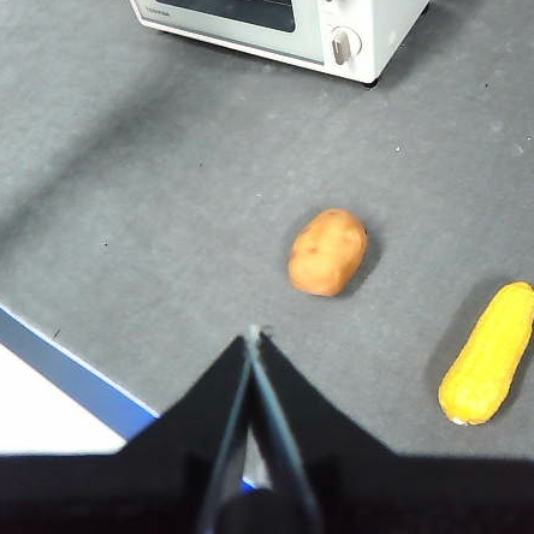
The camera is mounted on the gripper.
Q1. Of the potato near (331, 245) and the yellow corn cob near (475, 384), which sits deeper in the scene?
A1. The potato

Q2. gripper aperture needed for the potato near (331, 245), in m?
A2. 0.060 metres

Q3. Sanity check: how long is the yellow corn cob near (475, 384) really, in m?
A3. 0.128 metres

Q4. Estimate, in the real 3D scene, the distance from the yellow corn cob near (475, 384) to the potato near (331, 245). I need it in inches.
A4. 6.3 inches

